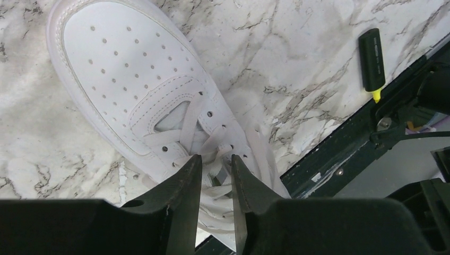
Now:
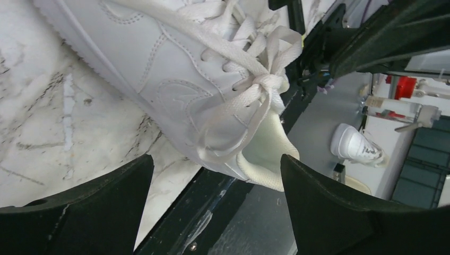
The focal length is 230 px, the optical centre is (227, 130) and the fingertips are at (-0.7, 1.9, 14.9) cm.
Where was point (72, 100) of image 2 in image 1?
[125, 177]
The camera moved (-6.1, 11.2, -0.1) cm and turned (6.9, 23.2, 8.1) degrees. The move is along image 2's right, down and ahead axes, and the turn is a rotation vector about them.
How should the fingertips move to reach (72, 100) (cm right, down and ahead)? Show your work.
In image 1: (125, 177)
Lens distortion: small
Corrected for the turn = (125, 177) rotated by (-6.9, -23.2, -8.1) degrees = (-15, 257)
Shift in y = 257 - 100 = 157 px
Pixels from centre = 257 - 130 = 127 px
Depth = (focal length × move down - pixels from centre × move ahead) / shift = (230 × 11.2 - 127 × (-0.1)) / 157 = (2576 - (-12.7)) / 157 = 2588.7 / 157 = 16.5 cm
Right of the camera = (x - centre x) × depth / focal length = (72 - 227) × 16.5 / 230 = -11.1 cm
Down from the camera = (y - centre y) × depth / focal length = (100 - 130) × 16.5 / 230 = -2.2 cm
Offset = (right, down, depth) - fingertips = (-11.1, -2.2, 16.5) - (-0.7, 1.9, 14.9) = (-10.4, -4.1, 1.6) cm
Between the fingers? no
